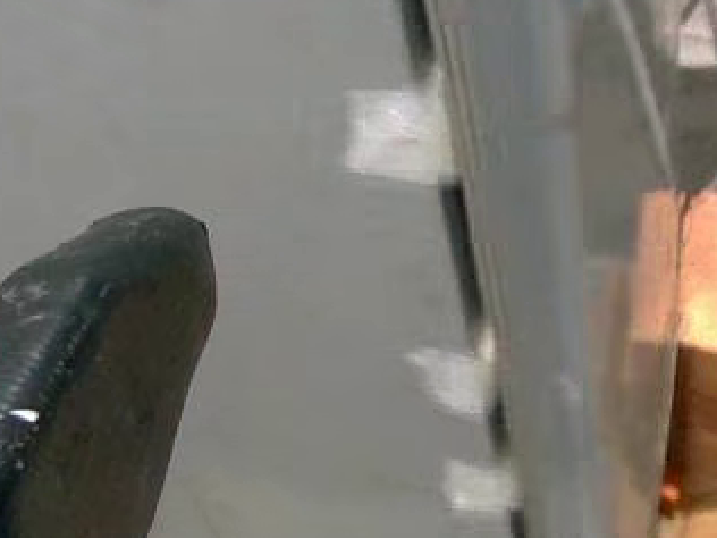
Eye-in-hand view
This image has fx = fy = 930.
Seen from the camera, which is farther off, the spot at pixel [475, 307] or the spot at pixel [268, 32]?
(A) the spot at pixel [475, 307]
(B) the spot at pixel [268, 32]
A
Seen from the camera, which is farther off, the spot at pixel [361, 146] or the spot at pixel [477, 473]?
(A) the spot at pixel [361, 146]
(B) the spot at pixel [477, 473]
B
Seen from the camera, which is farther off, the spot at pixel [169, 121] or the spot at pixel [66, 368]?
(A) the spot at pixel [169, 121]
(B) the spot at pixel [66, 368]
A
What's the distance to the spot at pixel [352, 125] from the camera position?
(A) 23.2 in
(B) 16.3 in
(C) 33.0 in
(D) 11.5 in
D
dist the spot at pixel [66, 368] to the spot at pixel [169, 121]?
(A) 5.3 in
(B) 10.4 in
B
